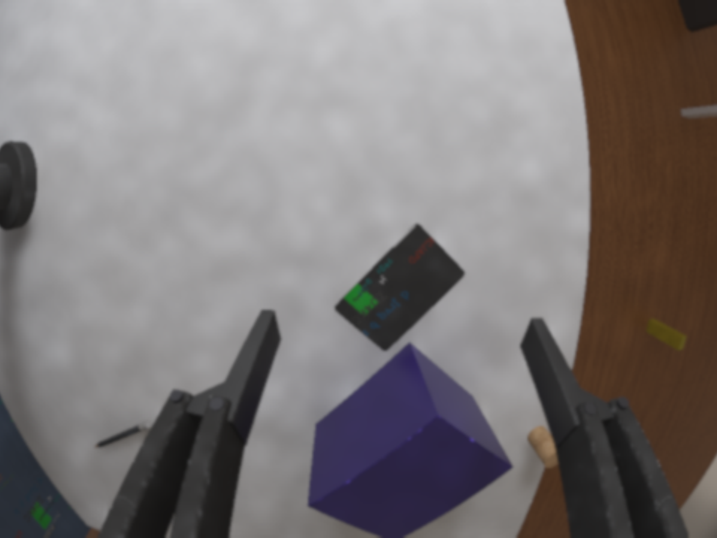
Question: hand lined up w/ the card to within 20 mm? (yes/no)
Answer: No.

Question: In a straight line, how far is the cylinder from the fingertips? A rough figure will do.
Answer: 250 mm.

Question: Horizontal alignment with the pencil requires moving which way, left or right?
Answer: Left.

Question: How far does the box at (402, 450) sit to either side of the jaws? A rough figure will do.
Answer: Right by 4 mm.

Question: How far apart sideways are the gripper tips and the point at (480, 292), and in what direction? A rough figure will do.
Answer: Right by 64 mm.

Question: Are my fingertips within 230 mm of the point at (36, 295)? (yes/no)
Answer: No.

